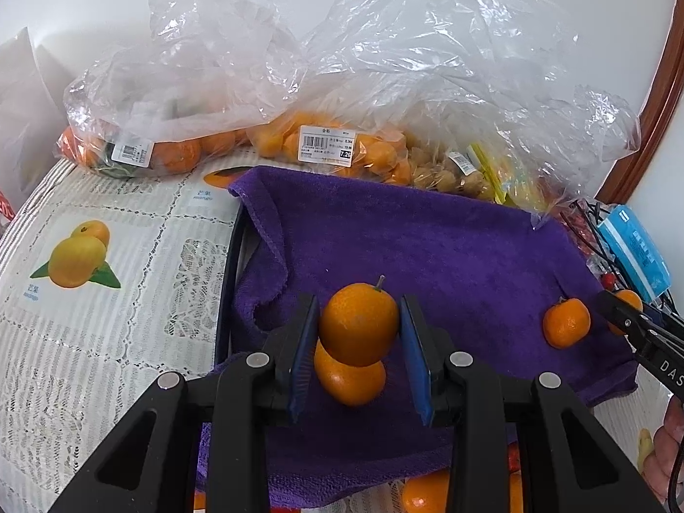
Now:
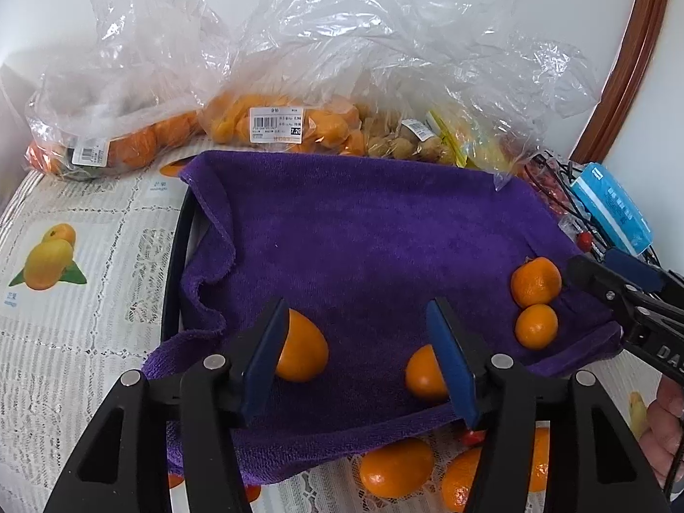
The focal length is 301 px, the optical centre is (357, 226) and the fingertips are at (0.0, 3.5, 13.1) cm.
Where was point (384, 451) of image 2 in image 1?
[432, 476]
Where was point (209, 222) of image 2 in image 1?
[260, 241]
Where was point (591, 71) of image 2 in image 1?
[633, 121]
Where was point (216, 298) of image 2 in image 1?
[266, 319]
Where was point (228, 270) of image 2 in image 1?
[279, 292]
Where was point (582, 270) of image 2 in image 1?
[606, 303]
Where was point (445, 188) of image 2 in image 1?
[486, 224]
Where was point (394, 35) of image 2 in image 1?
[474, 78]
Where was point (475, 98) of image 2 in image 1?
[524, 139]
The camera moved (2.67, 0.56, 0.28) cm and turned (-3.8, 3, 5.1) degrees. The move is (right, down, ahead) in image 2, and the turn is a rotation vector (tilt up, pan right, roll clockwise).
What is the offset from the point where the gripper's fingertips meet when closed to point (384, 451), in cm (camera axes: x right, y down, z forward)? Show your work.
Match in image 1: (432, 476)
Lens distortion: too large to triangulate
Depth ≈ 10.8 cm
Right of the camera ≈ 1.2 cm
Down from the camera ≈ 10.2 cm
Offset = (right, down, depth) − fingertips = (1.2, 10.2, 10.8) − (0.0, 3.5, 13.1) = (1.2, 6.7, -2.3) cm
If I closed now, would that point be between the fingertips? no
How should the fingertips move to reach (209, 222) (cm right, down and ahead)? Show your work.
Match in image 1: (260, 241)
Lens distortion: too large to triangulate
Depth ≈ 19.3 cm
Right of the camera ≈ -10.4 cm
Down from the camera ≈ -0.2 cm
Offset = (right, down, depth) − fingertips = (-10.4, -0.2, 19.3) − (0.0, 3.5, 13.1) = (-10.4, -3.7, 6.2) cm
If I closed now, would that point be between the fingertips? no
